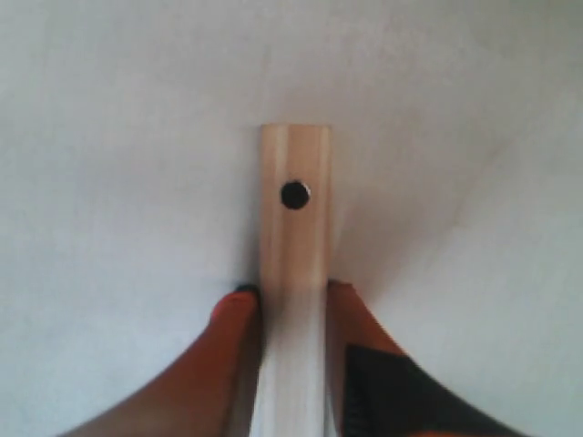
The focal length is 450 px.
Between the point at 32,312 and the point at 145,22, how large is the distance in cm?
8.4

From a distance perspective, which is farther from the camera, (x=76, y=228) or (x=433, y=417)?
(x=76, y=228)

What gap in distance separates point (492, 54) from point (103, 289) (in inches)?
4.85

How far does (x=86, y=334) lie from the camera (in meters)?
0.127

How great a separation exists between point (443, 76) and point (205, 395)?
0.097 meters

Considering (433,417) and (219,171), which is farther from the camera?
(219,171)

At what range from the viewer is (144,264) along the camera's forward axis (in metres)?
0.124

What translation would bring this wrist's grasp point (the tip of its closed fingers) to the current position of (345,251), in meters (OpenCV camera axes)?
(0.014, -0.017, 0.007)

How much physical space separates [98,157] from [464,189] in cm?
10.0

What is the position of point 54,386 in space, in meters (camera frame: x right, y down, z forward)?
(-0.067, 0.054, 0.129)

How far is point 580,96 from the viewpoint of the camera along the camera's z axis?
123 millimetres

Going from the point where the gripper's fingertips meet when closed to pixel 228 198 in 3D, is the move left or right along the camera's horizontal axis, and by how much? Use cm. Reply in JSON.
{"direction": "left", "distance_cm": 1.9}

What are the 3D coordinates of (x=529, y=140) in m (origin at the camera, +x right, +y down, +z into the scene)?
(0.066, -0.016, 0.125)

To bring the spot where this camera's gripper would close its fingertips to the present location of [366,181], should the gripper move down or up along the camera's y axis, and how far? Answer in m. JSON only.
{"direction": "up", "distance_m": 0.037}

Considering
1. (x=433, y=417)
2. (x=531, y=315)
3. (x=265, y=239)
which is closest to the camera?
(x=433, y=417)

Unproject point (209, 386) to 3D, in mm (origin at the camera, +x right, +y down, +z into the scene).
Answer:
(-13, 30, 71)

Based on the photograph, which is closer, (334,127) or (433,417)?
(433,417)

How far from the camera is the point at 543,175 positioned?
0.126 metres

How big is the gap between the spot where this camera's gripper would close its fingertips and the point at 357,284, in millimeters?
21

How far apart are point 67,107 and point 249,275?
0.065 m

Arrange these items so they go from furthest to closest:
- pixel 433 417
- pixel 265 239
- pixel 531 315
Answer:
pixel 531 315
pixel 265 239
pixel 433 417

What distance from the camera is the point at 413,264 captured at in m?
0.129

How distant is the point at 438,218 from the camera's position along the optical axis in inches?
4.99

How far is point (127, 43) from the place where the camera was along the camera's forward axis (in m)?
0.115

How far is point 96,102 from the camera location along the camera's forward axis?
0.382 feet

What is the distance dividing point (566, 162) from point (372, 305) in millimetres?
67

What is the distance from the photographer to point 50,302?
0.125m
